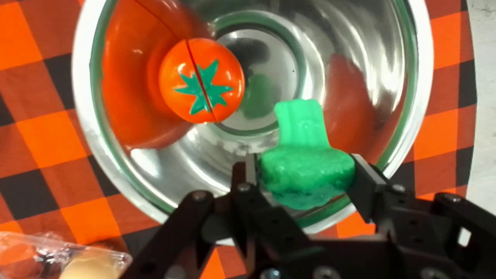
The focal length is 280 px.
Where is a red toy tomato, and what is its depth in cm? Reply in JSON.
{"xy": [201, 83], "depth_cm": 18.1}
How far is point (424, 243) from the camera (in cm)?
8.7
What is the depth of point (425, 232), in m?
0.092
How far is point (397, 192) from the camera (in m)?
0.124
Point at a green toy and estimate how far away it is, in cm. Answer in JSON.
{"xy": [304, 170], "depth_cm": 14.2}
